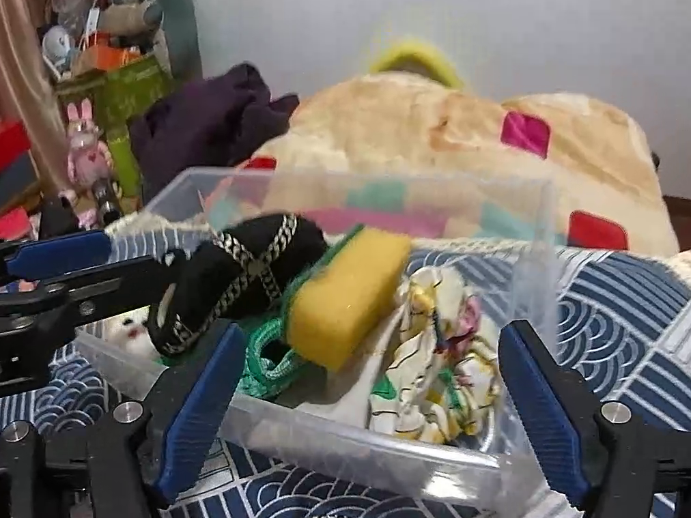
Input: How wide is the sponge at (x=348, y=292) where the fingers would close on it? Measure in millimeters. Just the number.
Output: 34
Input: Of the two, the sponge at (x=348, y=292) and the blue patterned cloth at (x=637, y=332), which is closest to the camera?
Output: sponge
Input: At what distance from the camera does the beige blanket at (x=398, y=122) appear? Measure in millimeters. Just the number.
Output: 713
